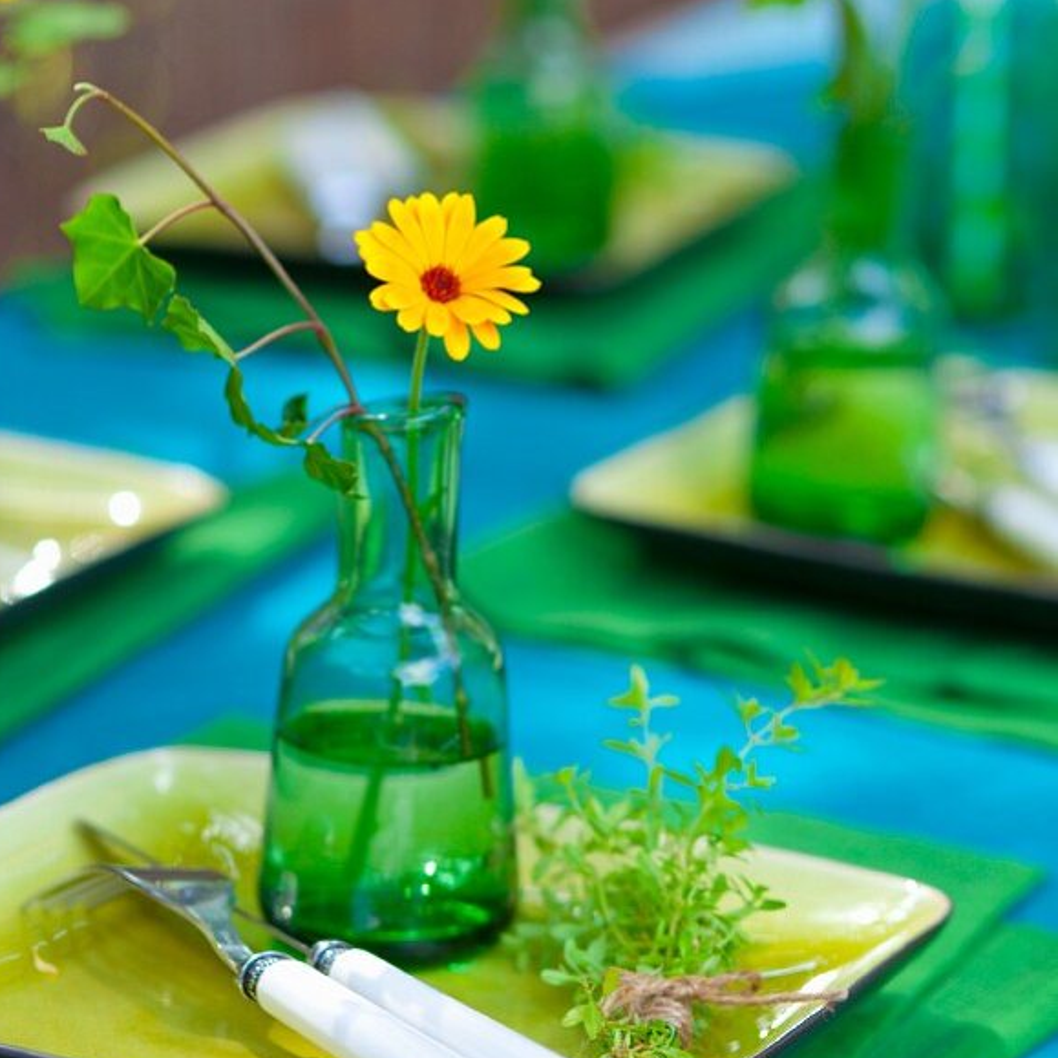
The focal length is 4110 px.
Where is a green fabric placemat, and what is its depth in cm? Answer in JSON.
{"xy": [538, 338], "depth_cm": 182.1}
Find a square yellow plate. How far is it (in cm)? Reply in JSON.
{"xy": [433, 132], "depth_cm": 218.1}
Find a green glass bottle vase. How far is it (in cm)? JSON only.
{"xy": [395, 722], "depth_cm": 111.4}
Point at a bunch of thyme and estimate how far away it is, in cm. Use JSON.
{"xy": [655, 872], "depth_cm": 109.9}
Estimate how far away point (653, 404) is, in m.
1.771
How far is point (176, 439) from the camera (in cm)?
170.1
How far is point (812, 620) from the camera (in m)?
1.446
